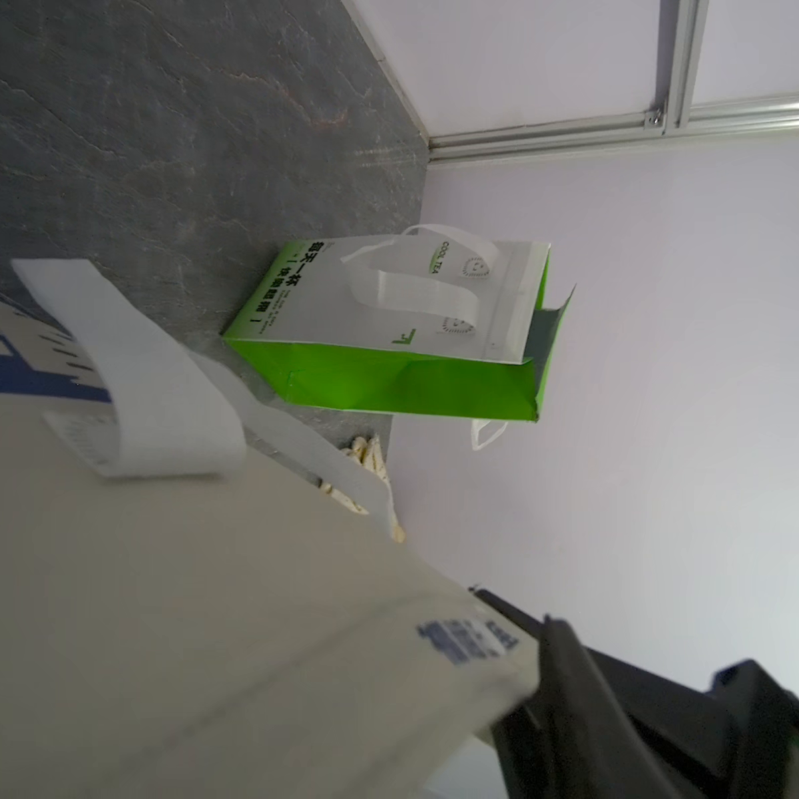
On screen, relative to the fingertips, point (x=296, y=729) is lower.
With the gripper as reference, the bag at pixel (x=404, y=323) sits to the left.
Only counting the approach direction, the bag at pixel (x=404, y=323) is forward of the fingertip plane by 26.4 cm.
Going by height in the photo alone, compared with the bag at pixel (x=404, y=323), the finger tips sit lower.
